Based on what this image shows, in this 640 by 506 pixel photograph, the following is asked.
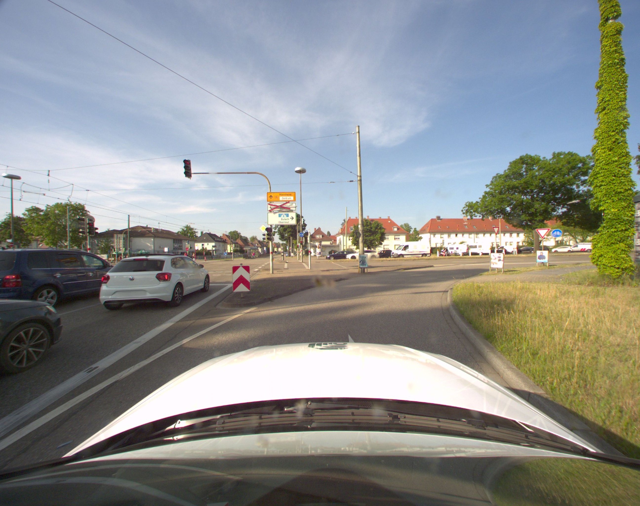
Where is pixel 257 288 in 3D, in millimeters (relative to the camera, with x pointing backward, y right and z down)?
(-8938, -2509, 1350)

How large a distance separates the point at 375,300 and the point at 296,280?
16.4 ft

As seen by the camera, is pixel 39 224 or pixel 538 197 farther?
pixel 39 224

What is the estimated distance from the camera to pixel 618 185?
7.89 meters

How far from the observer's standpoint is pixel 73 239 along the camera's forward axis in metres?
59.7

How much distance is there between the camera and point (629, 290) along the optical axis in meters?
7.27

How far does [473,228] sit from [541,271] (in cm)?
7099

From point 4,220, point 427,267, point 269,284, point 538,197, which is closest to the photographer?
point 269,284

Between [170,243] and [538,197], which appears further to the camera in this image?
[170,243]

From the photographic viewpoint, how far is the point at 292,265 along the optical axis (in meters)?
24.9

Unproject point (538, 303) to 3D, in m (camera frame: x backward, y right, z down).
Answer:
(-5.49, 4.92, 1.17)

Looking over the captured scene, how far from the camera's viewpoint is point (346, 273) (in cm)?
1608

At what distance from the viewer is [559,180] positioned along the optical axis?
2780cm

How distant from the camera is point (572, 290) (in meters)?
7.02

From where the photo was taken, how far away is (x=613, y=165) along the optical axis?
318 inches

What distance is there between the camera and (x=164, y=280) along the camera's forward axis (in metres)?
6.31

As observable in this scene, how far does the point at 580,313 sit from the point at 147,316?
9302 millimetres

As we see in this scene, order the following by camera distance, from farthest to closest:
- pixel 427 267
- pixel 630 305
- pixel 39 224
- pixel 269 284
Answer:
pixel 39 224
pixel 427 267
pixel 269 284
pixel 630 305

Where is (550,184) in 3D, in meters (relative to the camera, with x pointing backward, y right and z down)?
(-28.26, 26.69, -7.85)

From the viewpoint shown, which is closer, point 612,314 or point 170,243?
point 612,314

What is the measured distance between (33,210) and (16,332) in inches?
3227

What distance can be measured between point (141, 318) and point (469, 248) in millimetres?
58511

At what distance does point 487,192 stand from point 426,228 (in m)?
41.8
